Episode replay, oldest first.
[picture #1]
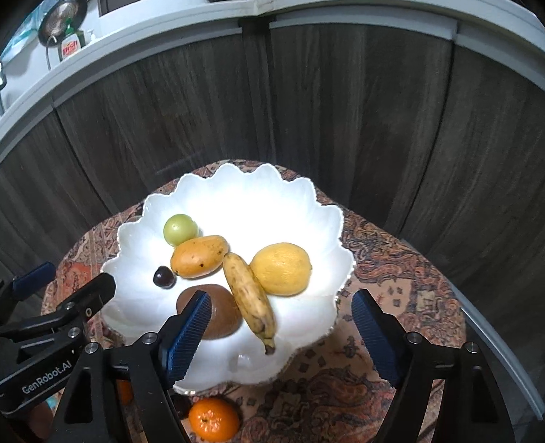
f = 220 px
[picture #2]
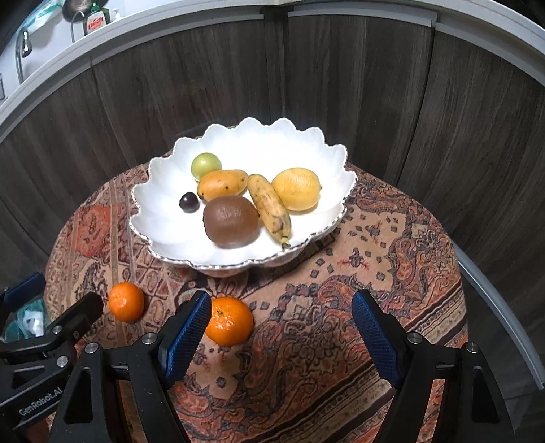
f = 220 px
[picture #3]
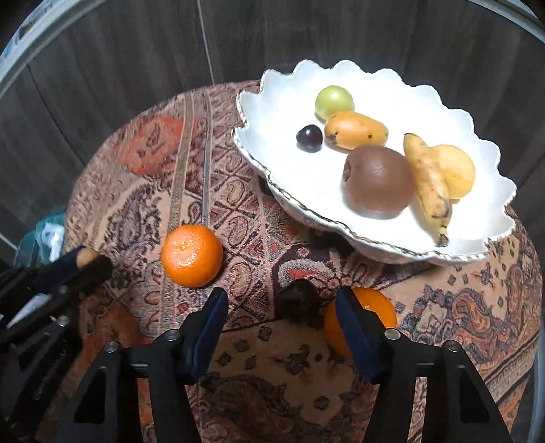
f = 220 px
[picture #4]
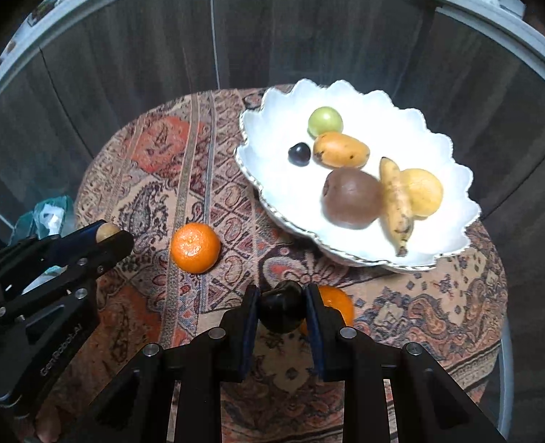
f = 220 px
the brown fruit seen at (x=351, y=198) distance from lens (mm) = 190
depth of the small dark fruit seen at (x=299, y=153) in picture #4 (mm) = 248
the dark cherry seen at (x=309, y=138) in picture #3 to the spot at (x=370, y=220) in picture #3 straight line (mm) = 99
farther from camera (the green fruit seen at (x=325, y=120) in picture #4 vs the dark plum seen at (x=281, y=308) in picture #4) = green fruit
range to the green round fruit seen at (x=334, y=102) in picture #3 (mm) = 215
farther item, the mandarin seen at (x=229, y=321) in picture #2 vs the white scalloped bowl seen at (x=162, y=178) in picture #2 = white scalloped bowl
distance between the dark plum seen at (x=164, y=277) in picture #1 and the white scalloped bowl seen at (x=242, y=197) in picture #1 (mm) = 150
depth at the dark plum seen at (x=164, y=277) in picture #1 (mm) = 244
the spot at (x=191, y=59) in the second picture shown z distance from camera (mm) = 368
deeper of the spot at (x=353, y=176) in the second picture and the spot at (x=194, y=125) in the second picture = spot at (x=194, y=125) in the second picture
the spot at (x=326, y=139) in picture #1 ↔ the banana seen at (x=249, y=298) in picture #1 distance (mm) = 306
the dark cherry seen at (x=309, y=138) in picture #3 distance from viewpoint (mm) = 207
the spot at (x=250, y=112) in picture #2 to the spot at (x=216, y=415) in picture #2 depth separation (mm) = 401
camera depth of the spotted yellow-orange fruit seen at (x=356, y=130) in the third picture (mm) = 193
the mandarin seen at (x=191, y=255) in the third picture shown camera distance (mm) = 138
